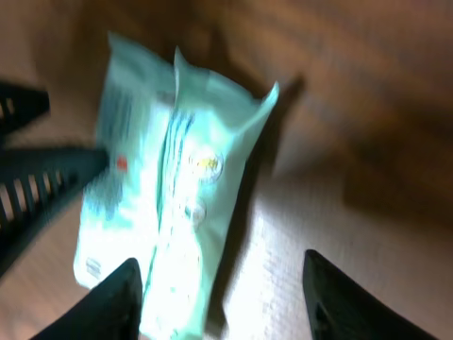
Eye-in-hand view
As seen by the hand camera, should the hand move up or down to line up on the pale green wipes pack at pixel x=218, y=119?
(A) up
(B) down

A

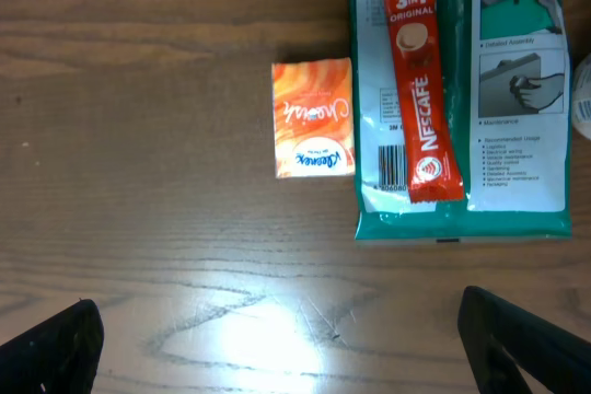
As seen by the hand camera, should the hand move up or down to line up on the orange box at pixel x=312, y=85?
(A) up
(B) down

A

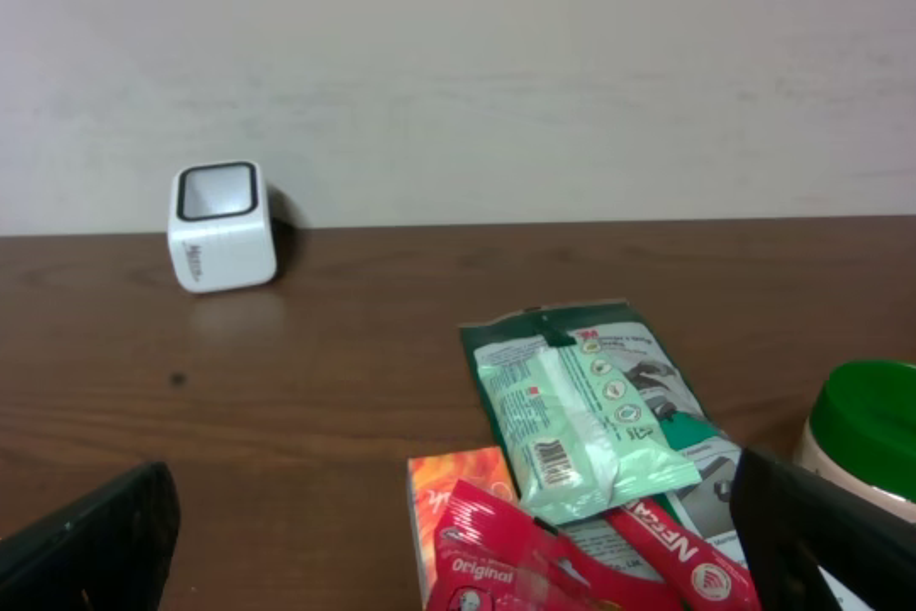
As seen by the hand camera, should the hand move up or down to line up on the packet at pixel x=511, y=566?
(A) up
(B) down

B

